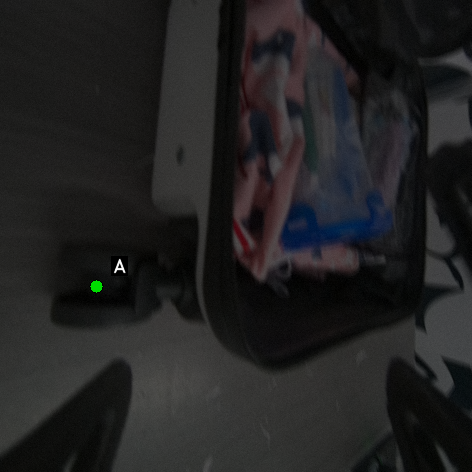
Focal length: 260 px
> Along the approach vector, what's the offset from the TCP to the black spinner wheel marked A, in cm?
About 6.9 cm.
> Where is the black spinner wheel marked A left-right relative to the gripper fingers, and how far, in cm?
9.4 cm to the left.
